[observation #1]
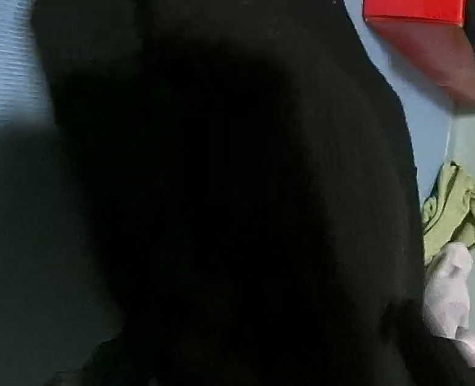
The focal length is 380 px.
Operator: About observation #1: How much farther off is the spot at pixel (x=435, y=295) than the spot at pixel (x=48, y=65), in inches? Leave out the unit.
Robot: 12.4
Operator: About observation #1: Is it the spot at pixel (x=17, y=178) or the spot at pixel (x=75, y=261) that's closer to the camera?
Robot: spot at pixel (x=17, y=178)
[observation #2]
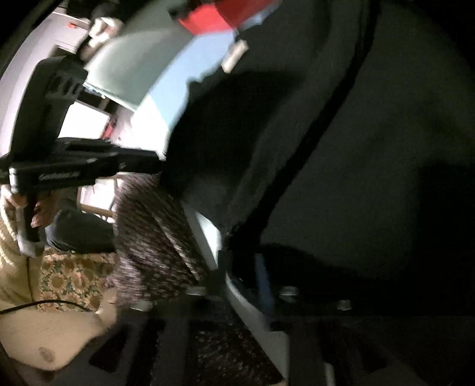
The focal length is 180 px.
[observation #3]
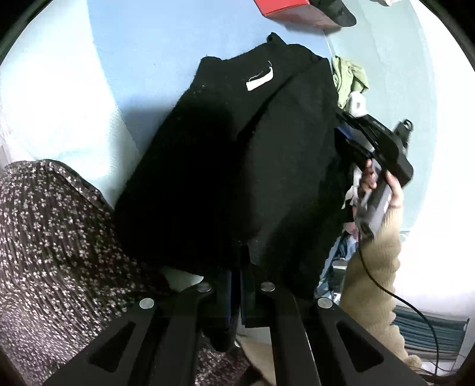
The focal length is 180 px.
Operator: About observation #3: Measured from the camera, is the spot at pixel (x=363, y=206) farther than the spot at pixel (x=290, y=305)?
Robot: yep
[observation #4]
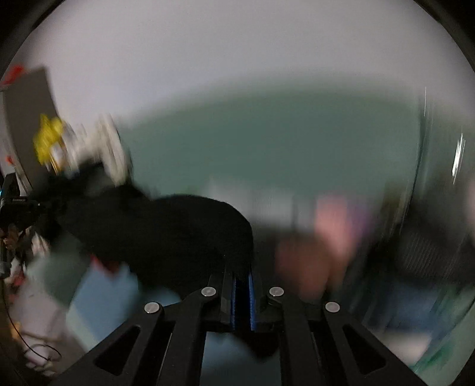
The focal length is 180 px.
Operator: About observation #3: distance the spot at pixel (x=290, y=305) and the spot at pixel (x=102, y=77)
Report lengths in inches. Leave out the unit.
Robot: 7.5
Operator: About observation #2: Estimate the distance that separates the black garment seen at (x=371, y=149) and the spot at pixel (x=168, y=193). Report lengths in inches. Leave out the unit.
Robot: 8.2
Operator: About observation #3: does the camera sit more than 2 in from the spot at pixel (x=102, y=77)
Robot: yep
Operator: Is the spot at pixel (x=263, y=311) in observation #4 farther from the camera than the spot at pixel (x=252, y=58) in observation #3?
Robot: nope
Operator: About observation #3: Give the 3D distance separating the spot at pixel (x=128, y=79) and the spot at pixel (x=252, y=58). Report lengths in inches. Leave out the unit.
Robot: 5.8
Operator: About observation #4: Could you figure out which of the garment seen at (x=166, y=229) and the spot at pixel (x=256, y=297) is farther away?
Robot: garment seen at (x=166, y=229)
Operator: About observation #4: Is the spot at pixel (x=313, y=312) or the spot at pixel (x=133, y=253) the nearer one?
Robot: spot at pixel (x=313, y=312)
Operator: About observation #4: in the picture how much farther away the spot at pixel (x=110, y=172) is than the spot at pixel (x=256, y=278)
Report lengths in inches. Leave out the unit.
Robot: 23.6
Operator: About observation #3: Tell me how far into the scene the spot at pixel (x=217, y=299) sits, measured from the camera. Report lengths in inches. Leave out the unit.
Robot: 2.8
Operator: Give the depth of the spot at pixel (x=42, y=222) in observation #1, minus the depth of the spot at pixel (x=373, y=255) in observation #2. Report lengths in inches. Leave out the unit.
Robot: 2.3
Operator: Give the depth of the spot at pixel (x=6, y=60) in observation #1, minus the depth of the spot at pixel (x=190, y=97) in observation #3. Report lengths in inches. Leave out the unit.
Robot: -0.9
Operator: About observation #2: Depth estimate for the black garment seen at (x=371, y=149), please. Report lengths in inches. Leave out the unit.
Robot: 3.7
